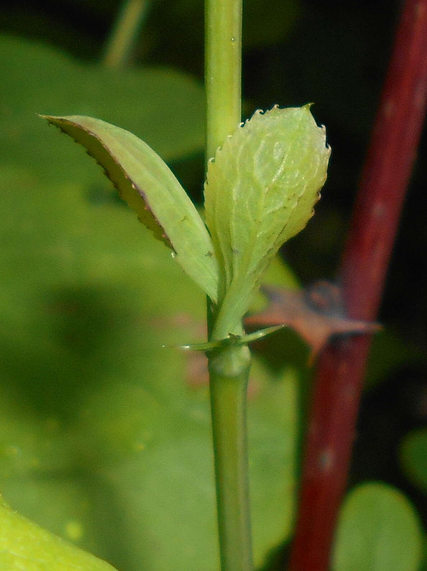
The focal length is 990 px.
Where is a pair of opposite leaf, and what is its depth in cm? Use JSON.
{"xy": [233, 196], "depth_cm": 8.0}
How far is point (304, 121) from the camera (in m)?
0.079
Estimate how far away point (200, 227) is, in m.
0.083
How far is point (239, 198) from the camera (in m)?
0.081
